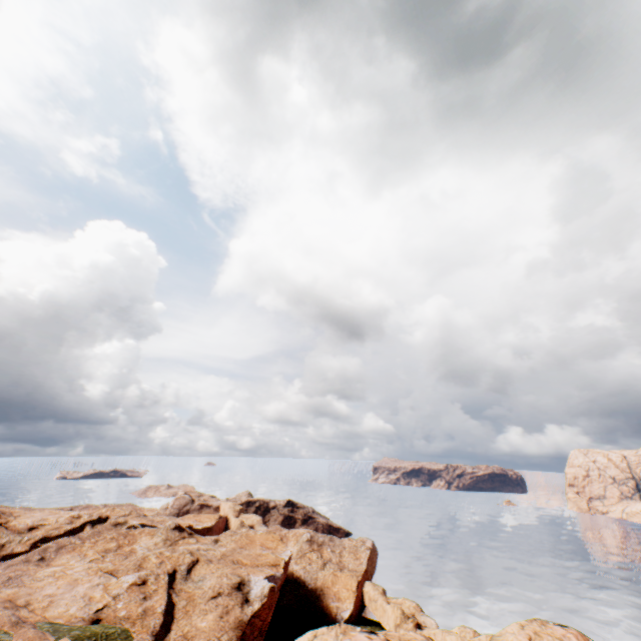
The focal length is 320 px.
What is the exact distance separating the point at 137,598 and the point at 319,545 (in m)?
41.4

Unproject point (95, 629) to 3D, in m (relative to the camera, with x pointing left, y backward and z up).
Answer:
(20.12, -28.67, -27.64)

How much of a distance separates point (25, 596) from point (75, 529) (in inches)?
1414

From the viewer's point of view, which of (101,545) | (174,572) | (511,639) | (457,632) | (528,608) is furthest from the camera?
(528,608)

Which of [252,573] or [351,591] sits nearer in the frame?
[252,573]

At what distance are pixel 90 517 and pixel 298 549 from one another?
144ft

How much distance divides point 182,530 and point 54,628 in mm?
32130

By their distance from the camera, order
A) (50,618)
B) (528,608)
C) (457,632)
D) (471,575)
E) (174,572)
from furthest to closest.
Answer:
(471,575) > (528,608) > (457,632) > (174,572) > (50,618)

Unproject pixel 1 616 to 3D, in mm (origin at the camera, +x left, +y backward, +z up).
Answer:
(27138, -27266, -25178)

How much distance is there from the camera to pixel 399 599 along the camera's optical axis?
167 ft

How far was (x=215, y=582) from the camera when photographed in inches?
1437

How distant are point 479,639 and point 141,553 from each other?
4923 centimetres

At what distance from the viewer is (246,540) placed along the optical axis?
51.6m

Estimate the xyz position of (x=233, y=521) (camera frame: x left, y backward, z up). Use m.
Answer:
(21.49, -79.50, -49.81)

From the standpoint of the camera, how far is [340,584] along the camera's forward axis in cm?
5359

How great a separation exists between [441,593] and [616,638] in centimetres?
2602

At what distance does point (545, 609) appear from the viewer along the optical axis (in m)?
57.8

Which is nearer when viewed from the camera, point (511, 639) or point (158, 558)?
point (511, 639)

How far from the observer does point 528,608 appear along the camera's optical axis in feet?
190

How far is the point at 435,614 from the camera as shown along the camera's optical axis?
5469 cm

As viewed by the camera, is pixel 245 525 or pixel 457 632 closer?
pixel 457 632

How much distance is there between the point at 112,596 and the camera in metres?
33.6

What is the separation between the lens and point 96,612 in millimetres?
31281
